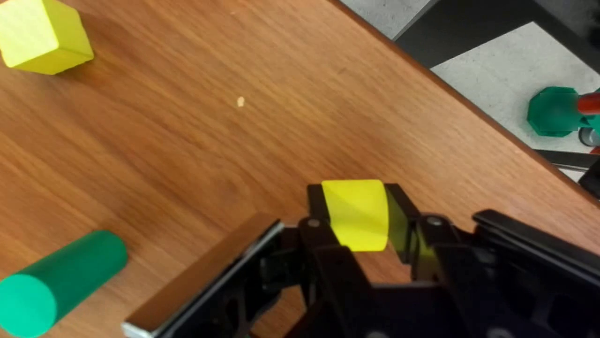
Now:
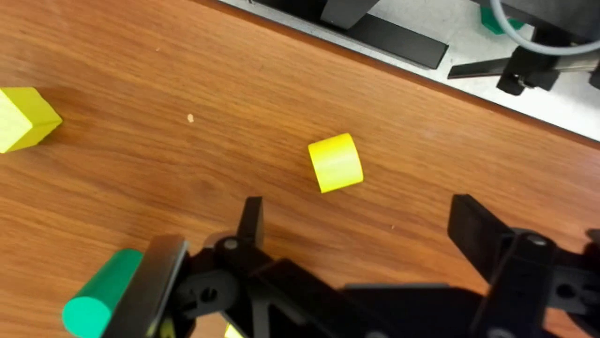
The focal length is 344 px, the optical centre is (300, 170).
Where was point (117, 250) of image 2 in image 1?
[96, 229]
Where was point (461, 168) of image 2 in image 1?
hidden
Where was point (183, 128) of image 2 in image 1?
[228, 110]
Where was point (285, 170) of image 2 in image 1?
hidden
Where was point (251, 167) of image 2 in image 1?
[290, 181]
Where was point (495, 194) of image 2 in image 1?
hidden
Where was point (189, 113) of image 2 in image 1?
[241, 96]
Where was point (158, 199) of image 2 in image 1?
[167, 184]
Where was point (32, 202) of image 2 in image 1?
[20, 139]
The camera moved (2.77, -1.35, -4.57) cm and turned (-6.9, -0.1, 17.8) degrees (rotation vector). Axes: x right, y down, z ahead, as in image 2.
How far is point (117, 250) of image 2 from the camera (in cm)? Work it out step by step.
In image 1: (96, 229)
Lens distortion: small
Without the rotation = (96, 229) rotated by (6.9, 0.1, -17.8) degrees = (122, 245)
Shift in x = 122 - 117 = 5 px, too small to triangulate
Depth by eye ≈ 25.8 cm
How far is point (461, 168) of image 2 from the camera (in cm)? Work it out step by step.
In image 1: hidden, so can't triangulate
Depth by eye ≈ 24.1 cm
